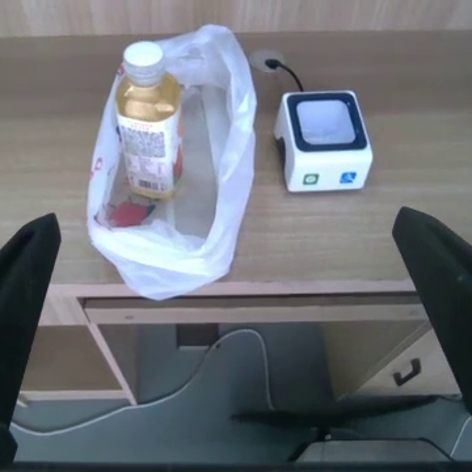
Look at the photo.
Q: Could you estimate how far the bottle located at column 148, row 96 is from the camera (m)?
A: About 0.417 m.
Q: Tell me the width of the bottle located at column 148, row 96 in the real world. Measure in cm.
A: Around 6.1 cm, I'd say.
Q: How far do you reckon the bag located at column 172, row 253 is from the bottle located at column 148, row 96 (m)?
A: ~0.155 m
